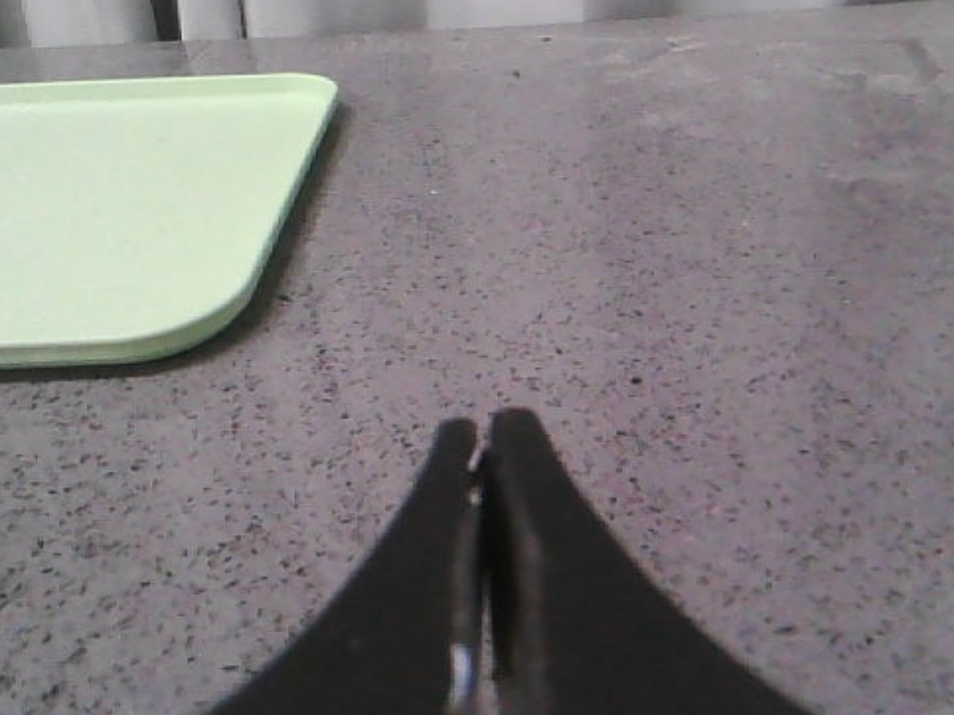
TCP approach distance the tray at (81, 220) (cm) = 27
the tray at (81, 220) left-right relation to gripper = left
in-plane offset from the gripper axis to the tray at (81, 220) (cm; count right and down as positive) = (-16, 7)
